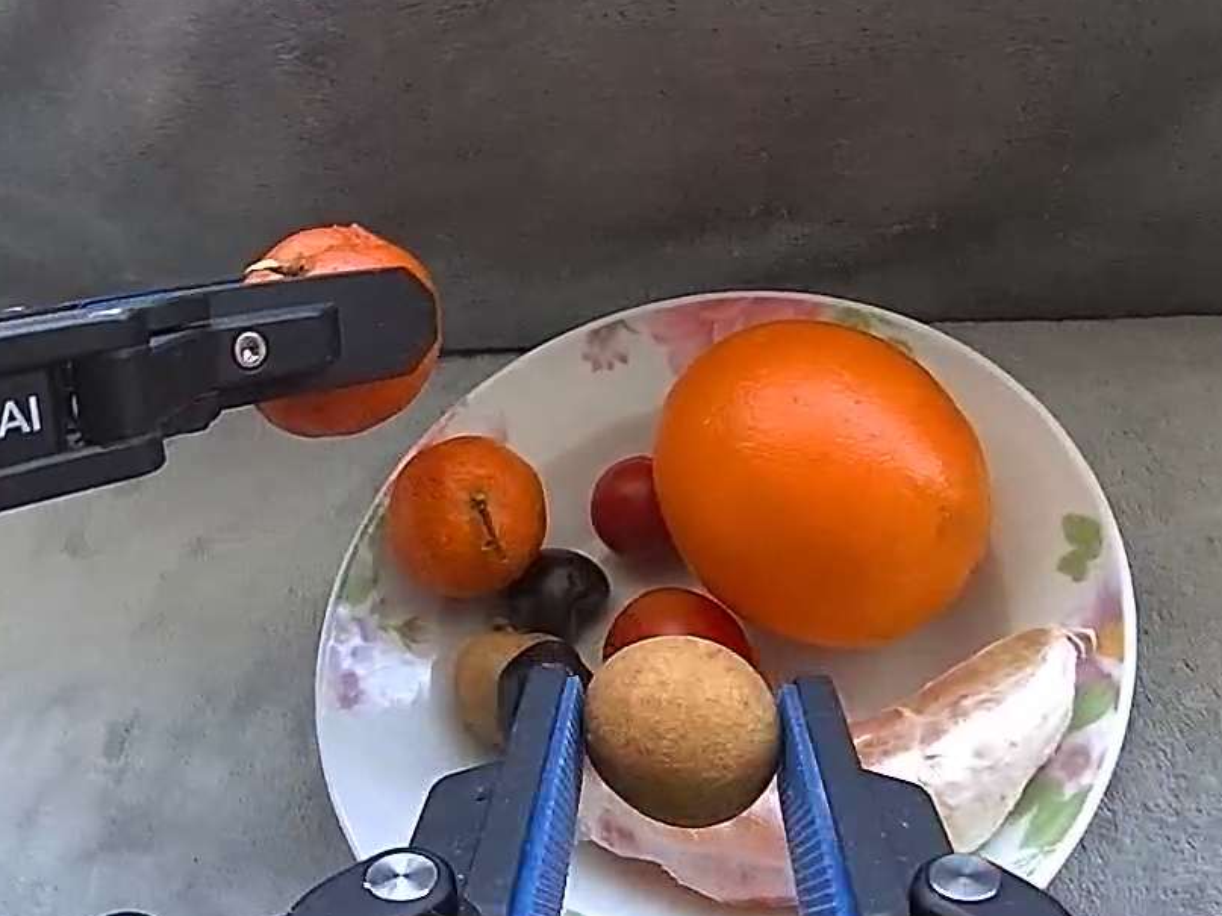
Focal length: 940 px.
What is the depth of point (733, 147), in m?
0.228
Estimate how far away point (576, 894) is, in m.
0.180
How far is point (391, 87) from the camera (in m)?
0.208
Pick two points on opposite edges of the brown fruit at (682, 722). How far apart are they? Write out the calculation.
Real size ≈ 2.5 cm
Endpoints: (682, 636), (682, 828)
Size in the image = 828 - 636 = 192 px
